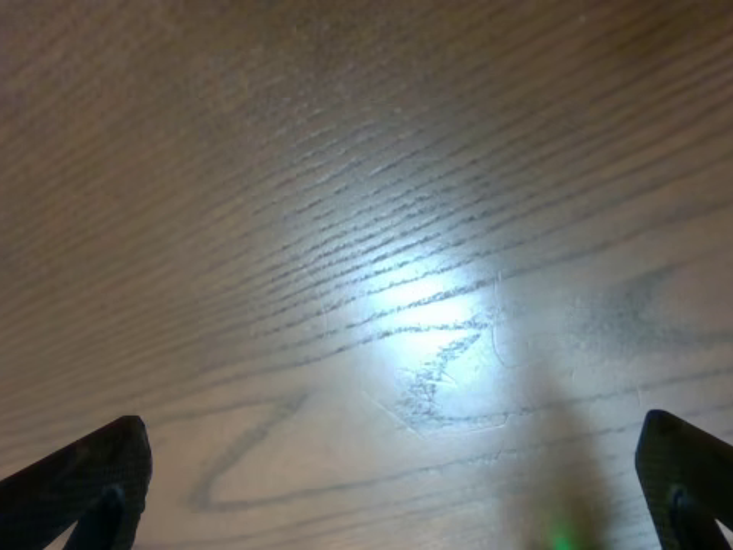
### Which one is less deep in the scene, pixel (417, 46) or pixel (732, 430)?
Going with pixel (417, 46).

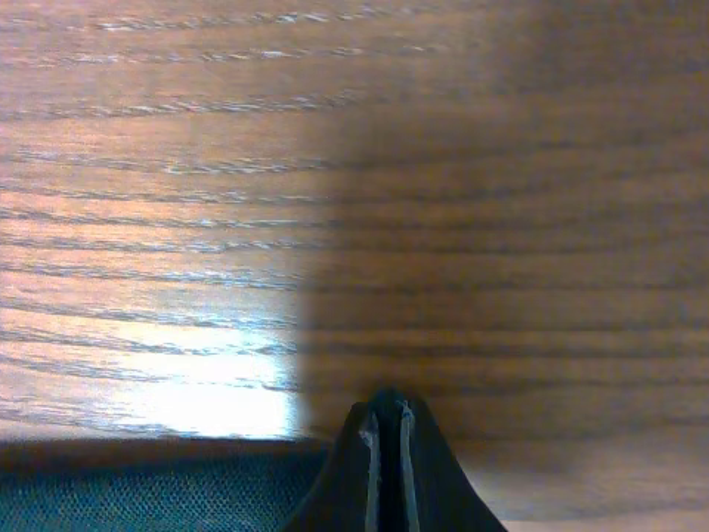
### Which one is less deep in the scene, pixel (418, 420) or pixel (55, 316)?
Going with pixel (418, 420).

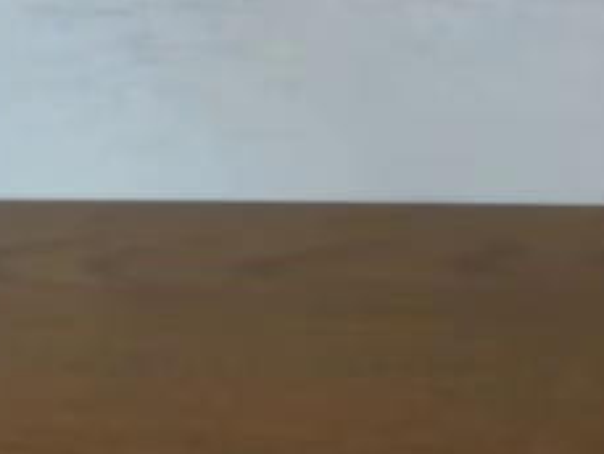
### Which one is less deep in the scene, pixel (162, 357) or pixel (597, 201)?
Going with pixel (162, 357).

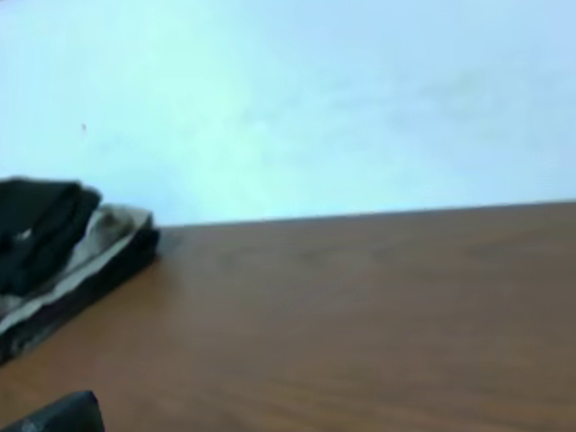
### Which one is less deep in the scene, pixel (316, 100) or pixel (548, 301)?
Going with pixel (548, 301).

